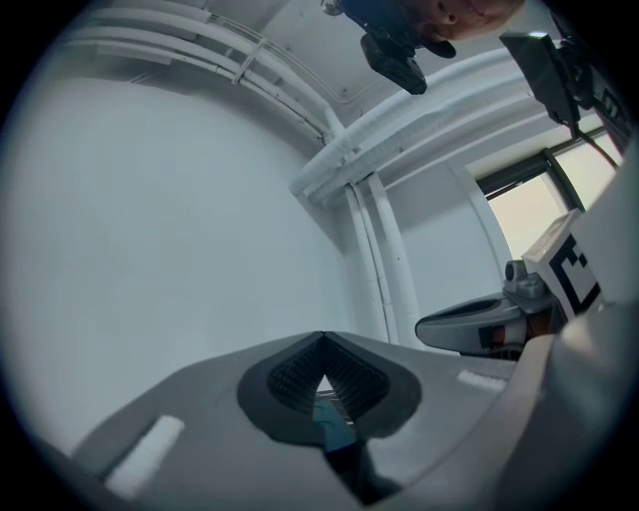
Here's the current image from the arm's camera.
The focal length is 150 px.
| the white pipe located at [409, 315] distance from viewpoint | 66.9 cm |
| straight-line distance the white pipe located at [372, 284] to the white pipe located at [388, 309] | 16.7 cm |
